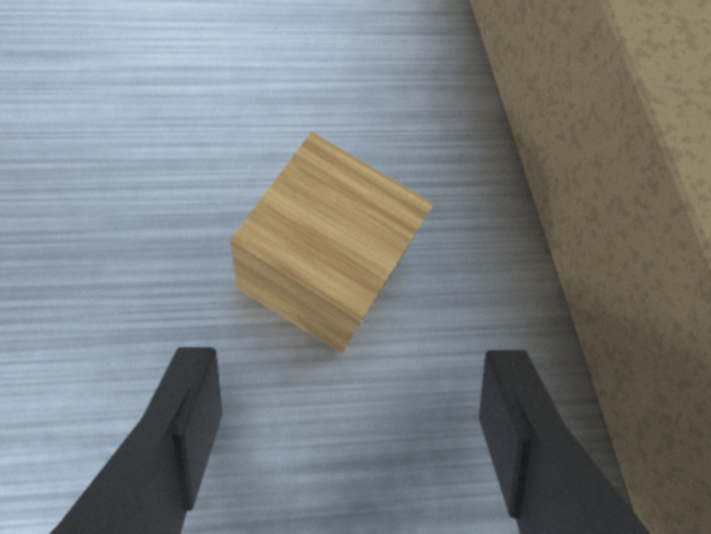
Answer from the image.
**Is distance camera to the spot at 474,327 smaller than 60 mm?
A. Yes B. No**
B

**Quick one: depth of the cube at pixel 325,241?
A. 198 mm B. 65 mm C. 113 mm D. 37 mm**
C

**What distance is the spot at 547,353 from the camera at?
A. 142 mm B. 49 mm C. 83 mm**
A

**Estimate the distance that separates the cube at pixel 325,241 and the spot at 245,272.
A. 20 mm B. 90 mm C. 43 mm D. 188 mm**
A

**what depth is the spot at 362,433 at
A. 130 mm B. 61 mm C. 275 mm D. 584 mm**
A

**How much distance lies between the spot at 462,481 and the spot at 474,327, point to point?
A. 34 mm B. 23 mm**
A

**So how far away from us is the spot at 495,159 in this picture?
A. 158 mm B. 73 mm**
A

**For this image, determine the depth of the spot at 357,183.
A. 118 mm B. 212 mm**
A

